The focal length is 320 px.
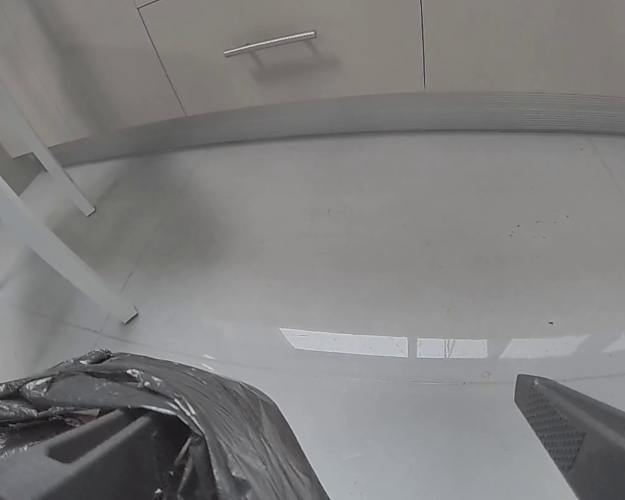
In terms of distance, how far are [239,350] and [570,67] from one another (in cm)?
61.1

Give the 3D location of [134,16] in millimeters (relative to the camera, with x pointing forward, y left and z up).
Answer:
(441, 317, 386)

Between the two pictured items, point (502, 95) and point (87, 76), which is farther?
point (87, 76)

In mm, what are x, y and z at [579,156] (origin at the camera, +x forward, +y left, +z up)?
(436, -461, 155)

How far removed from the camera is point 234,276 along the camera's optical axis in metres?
0.465

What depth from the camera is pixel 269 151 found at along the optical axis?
2.133 ft

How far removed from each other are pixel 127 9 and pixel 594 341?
0.825 metres

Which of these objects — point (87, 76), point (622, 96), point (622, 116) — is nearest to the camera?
point (622, 96)

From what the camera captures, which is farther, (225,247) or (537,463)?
(225,247)

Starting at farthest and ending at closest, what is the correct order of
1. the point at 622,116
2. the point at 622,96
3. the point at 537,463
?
1. the point at 622,116
2. the point at 622,96
3. the point at 537,463

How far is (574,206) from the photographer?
38.4 centimetres

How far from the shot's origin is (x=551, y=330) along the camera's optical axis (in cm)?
30.0

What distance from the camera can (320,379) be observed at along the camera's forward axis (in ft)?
1.134

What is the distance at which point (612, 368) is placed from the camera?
0.826 feet

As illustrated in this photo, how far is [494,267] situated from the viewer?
0.367 metres

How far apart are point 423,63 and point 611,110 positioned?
376 millimetres

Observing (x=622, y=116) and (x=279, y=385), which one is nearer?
(x=279, y=385)

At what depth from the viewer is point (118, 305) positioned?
435mm

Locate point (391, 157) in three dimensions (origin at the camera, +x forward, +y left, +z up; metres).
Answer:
(0.545, -0.138, 0.162)

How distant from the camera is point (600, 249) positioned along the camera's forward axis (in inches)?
13.11

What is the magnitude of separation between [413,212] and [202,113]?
0.439m

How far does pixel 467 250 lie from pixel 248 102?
0.441 meters

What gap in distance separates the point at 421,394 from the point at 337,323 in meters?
0.125
